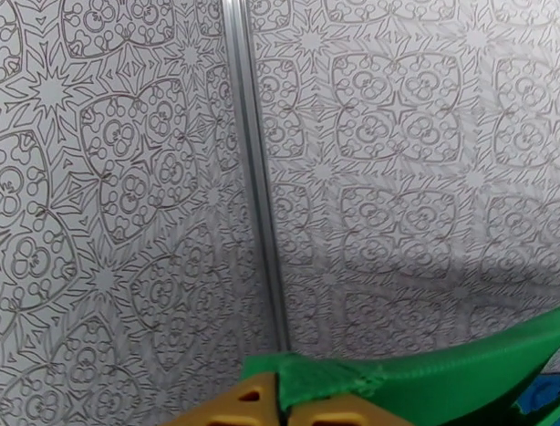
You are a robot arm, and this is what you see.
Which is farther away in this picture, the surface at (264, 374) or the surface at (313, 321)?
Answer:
That's the surface at (313, 321).
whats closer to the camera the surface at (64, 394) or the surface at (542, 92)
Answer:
It's the surface at (64, 394).
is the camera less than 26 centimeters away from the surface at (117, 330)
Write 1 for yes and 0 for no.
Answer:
0
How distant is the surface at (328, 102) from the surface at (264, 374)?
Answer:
It's about 51.8 centimeters.
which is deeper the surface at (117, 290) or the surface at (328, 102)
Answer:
My answer is the surface at (328, 102).
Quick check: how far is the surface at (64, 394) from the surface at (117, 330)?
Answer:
The distance is about 10.4 centimeters.
